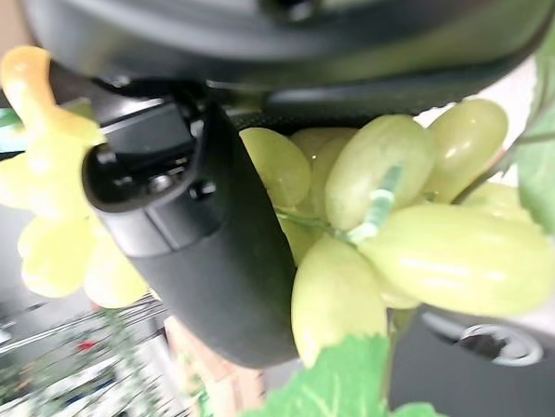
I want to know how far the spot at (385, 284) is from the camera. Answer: Around 6.8 centimetres
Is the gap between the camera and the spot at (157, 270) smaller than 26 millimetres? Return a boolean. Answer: False
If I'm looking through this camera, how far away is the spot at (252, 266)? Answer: Around 6.0 centimetres
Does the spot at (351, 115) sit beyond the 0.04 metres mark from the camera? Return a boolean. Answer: True
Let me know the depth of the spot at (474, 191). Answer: Around 7.6 centimetres
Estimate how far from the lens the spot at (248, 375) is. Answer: Around 74.8 centimetres
